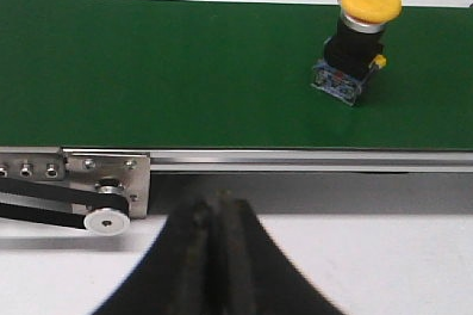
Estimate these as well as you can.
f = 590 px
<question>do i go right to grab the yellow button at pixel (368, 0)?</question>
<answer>Yes</answer>
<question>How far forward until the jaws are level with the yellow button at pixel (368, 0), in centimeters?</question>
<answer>26.4</answer>
